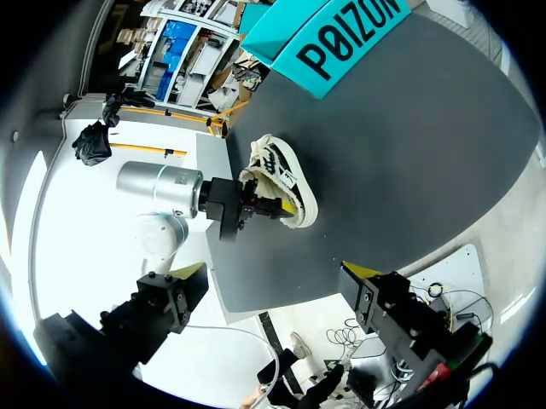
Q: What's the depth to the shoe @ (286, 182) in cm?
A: approx. 35.5 cm
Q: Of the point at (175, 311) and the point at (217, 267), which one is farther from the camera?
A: the point at (217, 267)
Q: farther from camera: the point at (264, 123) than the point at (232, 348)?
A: no
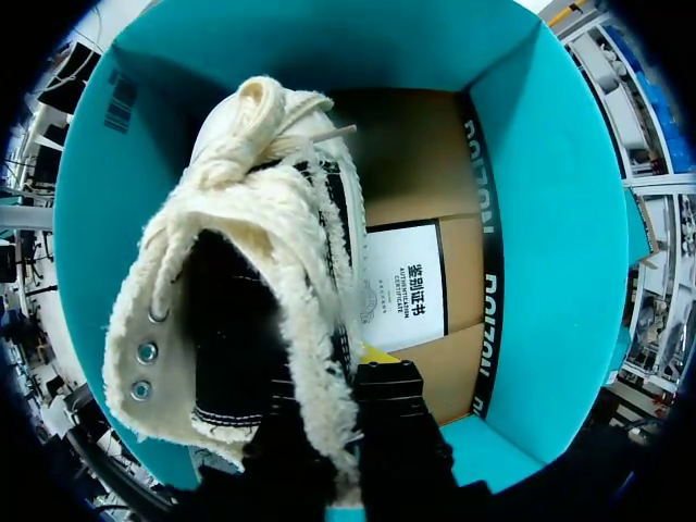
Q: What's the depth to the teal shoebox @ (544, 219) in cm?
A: approx. 12.4 cm
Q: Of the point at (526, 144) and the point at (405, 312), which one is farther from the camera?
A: the point at (405, 312)
